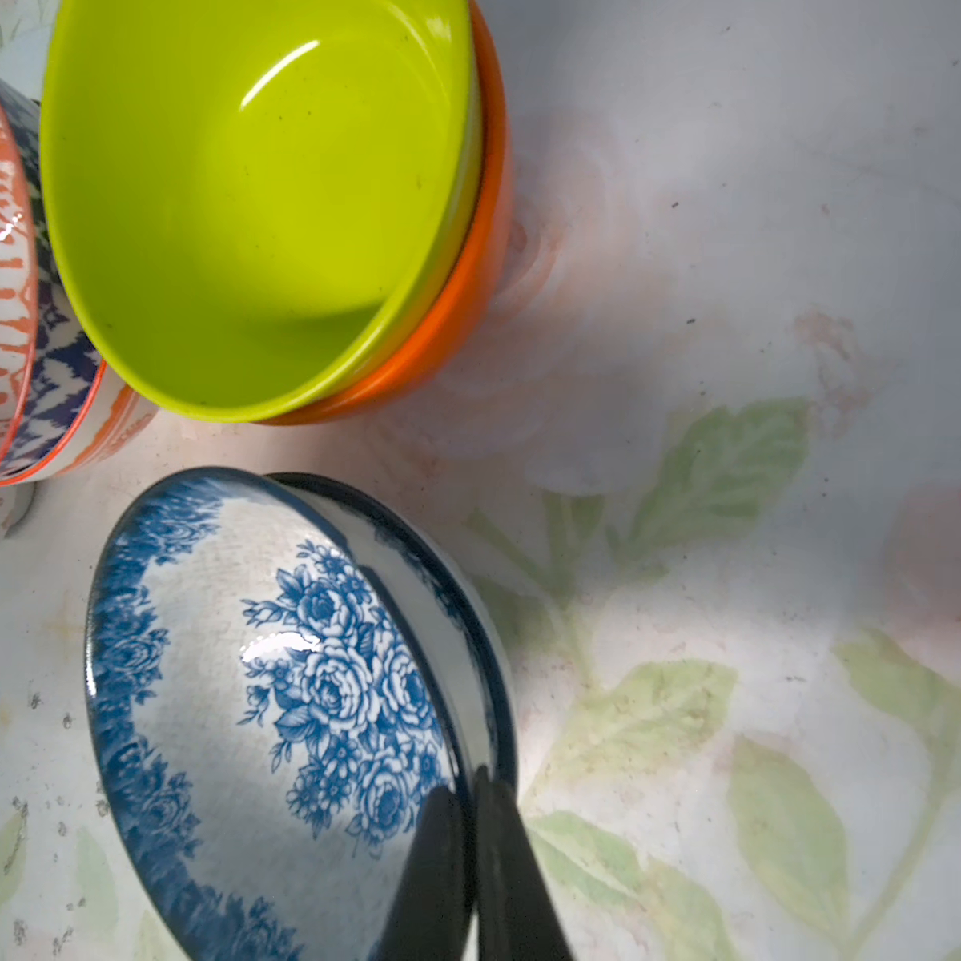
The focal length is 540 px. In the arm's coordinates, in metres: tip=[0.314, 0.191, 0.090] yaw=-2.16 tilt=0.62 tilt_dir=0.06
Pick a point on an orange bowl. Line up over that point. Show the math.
Orange bowl: pixel (460, 305)
Where the gripper would land: (557, 677)
Offset right in the image ≈ -0.008 m
Offset up in the image ≈ 0.090 m
Image right, in the arm's axes = (cos(yaw), sin(yaw)) = (cos(-2.16), sin(-2.16)) = (-0.556, -0.831)
Image up, in the arm's axes = (-sin(yaw), cos(yaw)) = (0.831, -0.556)
Move = offset right · image right + offset up · image up = -0.008 · (-0.556, -0.831) + 0.090 · (0.831, -0.556) = (0.079, -0.043) m
Target = tip + move = (0.314, 0.191) + (0.079, -0.043) = (0.393, 0.148) m
Length of the move = √(0.079² + (-0.043)²) = 0.090 m
Lined up to begin with (within 0.02 m)? 0.090 ≥ 0.02, so no
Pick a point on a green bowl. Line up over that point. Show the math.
Green bowl: pixel (263, 138)
Where the gripper would land: (557, 677)
Offset right in the image ≈ -0.066 m
Offset up in the image ≈ 0.139 m
Image right, in the arm's axes = (cos(yaw), sin(yaw)) = (cos(-2.16), sin(-2.16)) = (-0.556, -0.831)
Image up, in the arm's axes = (-sin(yaw), cos(yaw)) = (0.831, -0.556)
Move = offset right · image right + offset up · image up = -0.066 · (-0.556, -0.831) + 0.139 · (0.831, -0.556) = (0.152, -0.022) m
Target = tip + move = (0.314, 0.191) + (0.152, -0.022) = (0.466, 0.169) m
Length of the move = √(0.152² + (-0.022)²) = 0.154 m
Lined up to begin with (within 0.02 m)? 0.154 ≥ 0.02, so no
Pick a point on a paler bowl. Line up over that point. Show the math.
Paler bowl: pixel (274, 732)
Where the gripper would land: (557, 677)
Offset right in the image ≈ -0.067 m
Offset up in the image ≈ -0.010 m
Image right, in the arm's axes = (cos(yaw), sin(yaw)) = (cos(-2.16), sin(-2.16)) = (-0.556, -0.831)
Image up, in the arm's axes = (-sin(yaw), cos(yaw)) = (0.831, -0.556)
Move = offset right · image right + offset up · image up = -0.067 · (-0.556, -0.831) + (-0.010) · (0.831, -0.556) = (0.029, 0.061) m
Target = tip + move = (0.314, 0.191) + (0.029, 0.061) = (0.343, 0.252) m
Length of the move = √(0.029² + 0.061²) = 0.068 m
Lined up to begin with (within 0.02 m)? 0.068 ≥ 0.02, so no
